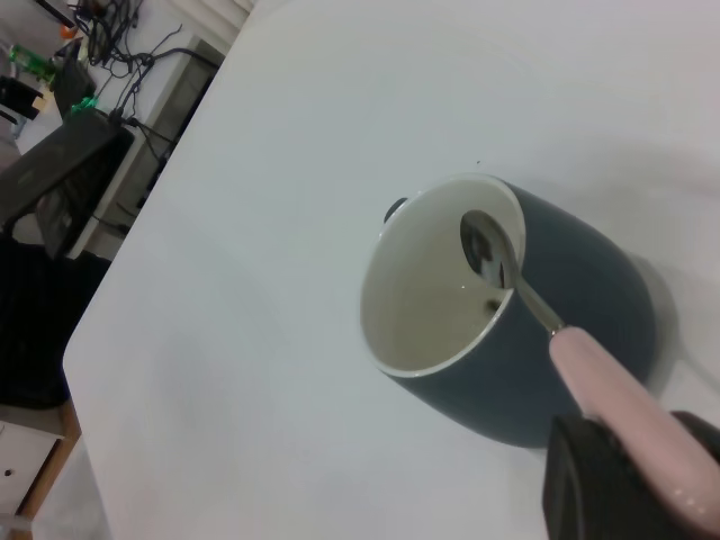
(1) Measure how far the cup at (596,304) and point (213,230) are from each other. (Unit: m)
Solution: 0.440
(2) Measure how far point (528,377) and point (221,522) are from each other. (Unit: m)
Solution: 0.281
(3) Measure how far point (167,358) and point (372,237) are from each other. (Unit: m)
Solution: 0.249
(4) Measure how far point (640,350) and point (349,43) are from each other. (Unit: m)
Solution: 0.388
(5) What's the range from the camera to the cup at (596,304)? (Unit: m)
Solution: 0.228
